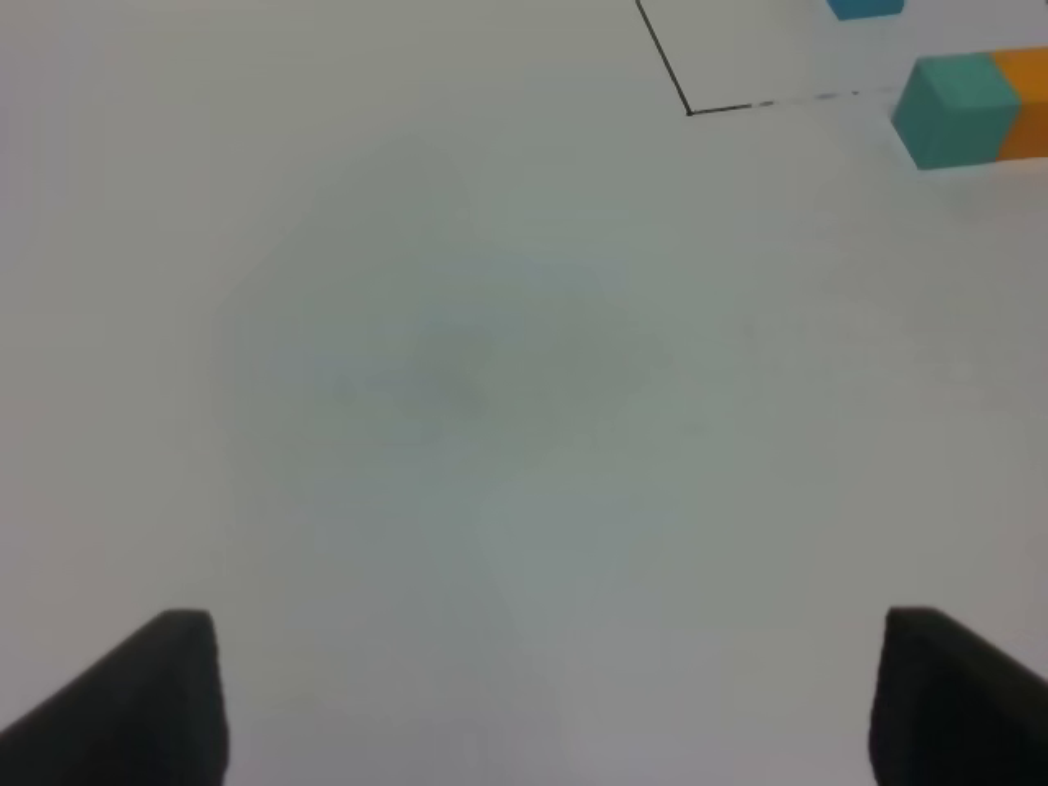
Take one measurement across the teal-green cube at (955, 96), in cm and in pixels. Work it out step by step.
Actual size ≈ 5.6 cm
Edges: (952, 55), (961, 165)
Apparent size = √((961 - 952)² + (165 - 55)²) = 110 px
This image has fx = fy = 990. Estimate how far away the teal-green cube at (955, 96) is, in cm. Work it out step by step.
Distance = focal length × actual size / apparent size = 990 × 5.6 / 110 = 50.4 cm
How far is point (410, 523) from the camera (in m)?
0.39
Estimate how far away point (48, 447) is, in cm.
39.4
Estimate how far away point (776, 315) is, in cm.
46.3
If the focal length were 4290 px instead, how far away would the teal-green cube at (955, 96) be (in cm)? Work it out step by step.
Distance = focal length × actual size / apparent size = 4290 × 5.6 / 110 = 218.4 cm
